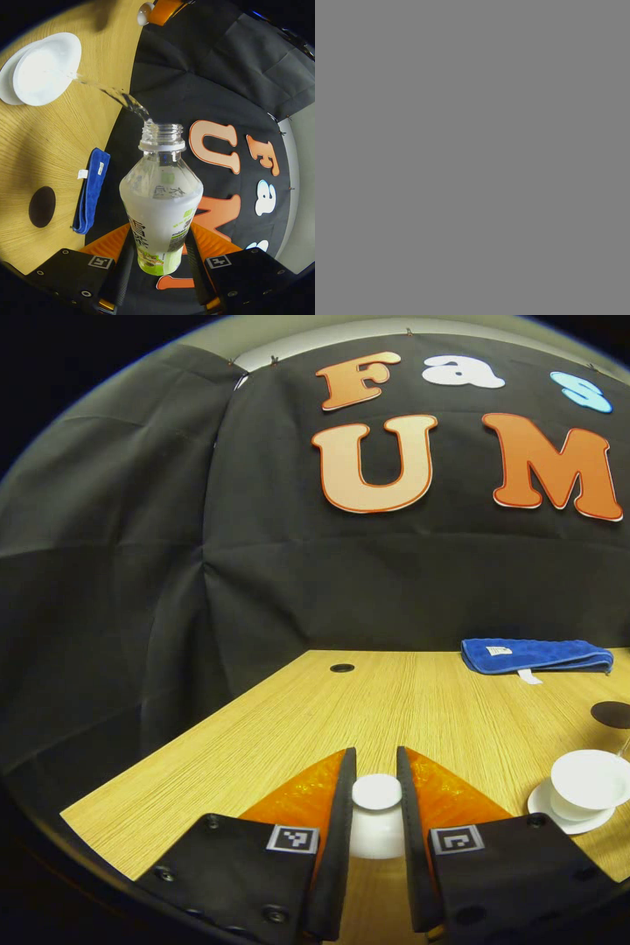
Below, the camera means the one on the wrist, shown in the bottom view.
measured distance the folded blue cloth located at 536,654 to the wooden table located at 372,708 ... 15.5 inches
camera-to-wooden table located at 372,708 distance ... 16.4 inches
point-to-point distance the spot at pixel 320,572–the spot at pixel 273,503 ... 9.7 inches
distance between the spot at pixel 452,501 and the spot at pixel 591,586 ... 16.9 inches
measured depth of the spot at pixel 320,572 ... 27.1 inches
